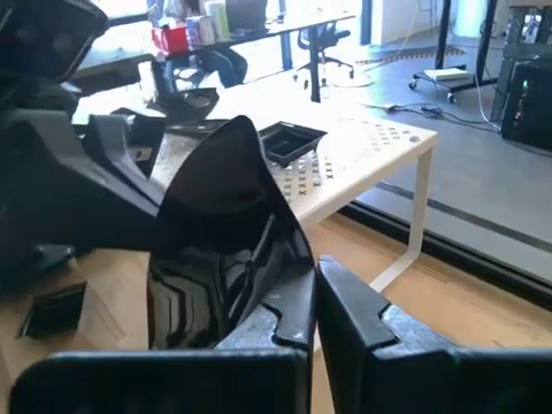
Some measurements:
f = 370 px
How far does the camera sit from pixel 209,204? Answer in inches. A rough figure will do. 5
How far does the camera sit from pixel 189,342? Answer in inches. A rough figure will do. 6
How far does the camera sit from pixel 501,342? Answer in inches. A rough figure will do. 13
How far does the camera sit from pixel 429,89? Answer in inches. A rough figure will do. 135
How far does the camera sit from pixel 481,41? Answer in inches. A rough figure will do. 115
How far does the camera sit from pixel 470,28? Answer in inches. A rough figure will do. 153
